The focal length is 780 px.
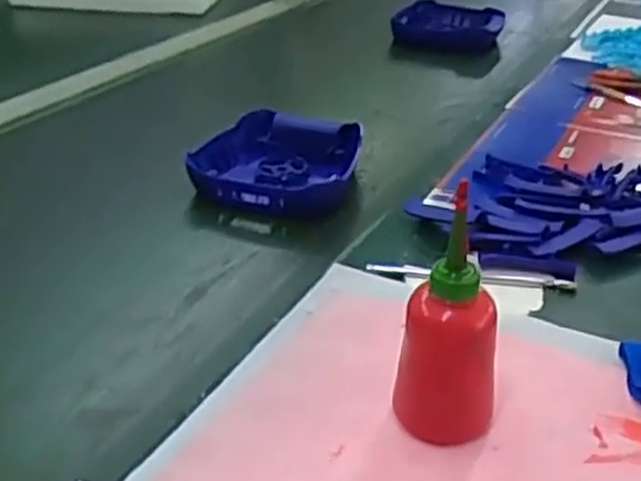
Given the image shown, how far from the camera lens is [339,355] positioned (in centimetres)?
58.4

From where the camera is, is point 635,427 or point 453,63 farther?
point 453,63

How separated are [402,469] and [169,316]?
23.5 cm

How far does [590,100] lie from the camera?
107.5 centimetres

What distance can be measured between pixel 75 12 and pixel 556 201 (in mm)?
1014

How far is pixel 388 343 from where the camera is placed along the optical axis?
1.957 ft

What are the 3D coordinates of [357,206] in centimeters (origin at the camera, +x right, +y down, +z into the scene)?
(4.3, -4.0, 89.0)

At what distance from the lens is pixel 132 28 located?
1439 mm

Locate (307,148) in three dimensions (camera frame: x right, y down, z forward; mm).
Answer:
(-14, -105, 885)

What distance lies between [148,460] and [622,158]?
2.103 ft

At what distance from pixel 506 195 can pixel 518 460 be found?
0.34 meters

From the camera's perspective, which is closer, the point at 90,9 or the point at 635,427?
the point at 635,427

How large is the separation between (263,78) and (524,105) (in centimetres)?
52.3

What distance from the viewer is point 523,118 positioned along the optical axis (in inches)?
39.71

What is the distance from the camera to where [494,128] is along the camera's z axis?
3.198 feet

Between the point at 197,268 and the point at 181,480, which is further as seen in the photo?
the point at 197,268

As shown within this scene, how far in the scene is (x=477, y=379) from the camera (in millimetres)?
495

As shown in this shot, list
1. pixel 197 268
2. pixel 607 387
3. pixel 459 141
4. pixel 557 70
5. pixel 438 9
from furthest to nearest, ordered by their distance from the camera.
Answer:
pixel 438 9, pixel 557 70, pixel 459 141, pixel 197 268, pixel 607 387

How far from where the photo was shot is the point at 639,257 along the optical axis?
0.70 m

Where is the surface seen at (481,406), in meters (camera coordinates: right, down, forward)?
(0.105, 0.108, 0.504)

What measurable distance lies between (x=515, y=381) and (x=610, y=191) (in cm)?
32.0

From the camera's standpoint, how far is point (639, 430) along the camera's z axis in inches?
20.22

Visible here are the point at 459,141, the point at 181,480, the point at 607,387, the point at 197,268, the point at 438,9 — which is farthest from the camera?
the point at 438,9
